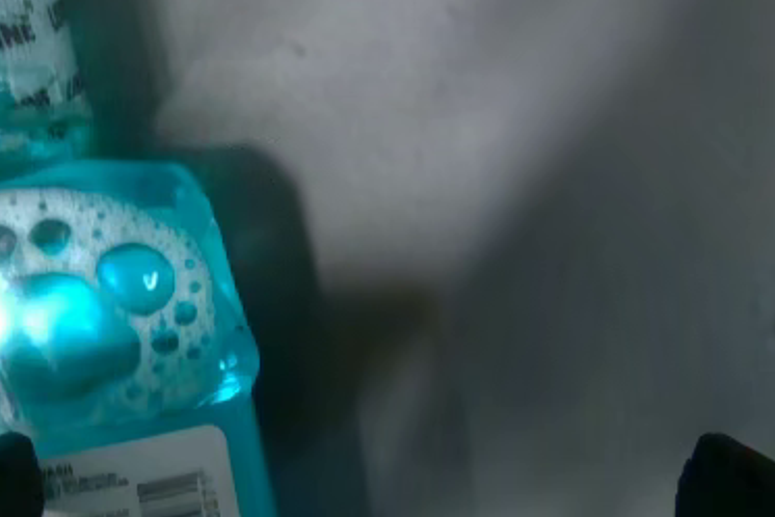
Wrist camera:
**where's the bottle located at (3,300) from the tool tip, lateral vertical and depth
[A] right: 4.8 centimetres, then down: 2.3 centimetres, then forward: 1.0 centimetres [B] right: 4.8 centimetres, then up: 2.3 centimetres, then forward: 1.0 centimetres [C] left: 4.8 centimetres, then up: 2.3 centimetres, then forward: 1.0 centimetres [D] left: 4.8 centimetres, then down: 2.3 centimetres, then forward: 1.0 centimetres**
C

